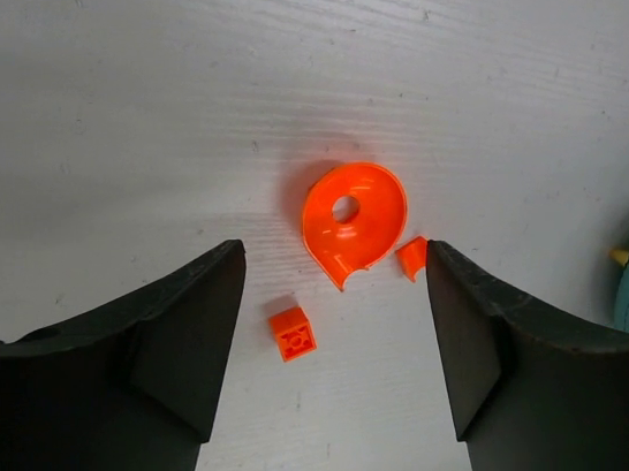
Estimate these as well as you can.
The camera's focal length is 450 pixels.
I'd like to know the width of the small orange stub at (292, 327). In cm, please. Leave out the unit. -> 1.5
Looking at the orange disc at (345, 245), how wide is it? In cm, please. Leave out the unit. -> 4.6
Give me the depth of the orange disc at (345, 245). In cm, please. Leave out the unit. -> 19.0
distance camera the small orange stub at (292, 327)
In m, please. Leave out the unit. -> 0.195
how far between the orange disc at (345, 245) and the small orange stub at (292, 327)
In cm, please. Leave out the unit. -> 4.3
